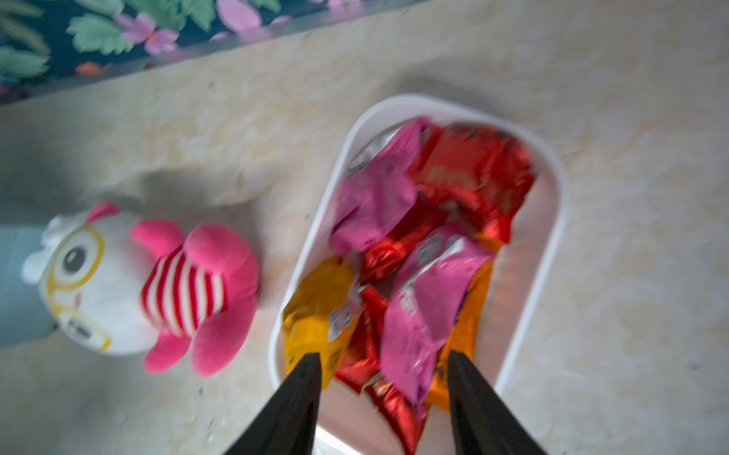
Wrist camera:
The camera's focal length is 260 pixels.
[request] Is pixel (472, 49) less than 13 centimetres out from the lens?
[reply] No.
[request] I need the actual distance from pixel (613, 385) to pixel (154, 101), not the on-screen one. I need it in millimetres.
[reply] 552
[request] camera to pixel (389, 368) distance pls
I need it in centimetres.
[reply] 18.0
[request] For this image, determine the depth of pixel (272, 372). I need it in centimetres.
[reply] 19.4
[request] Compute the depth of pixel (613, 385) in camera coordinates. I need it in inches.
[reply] 8.3
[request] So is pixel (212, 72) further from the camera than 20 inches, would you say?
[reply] No.
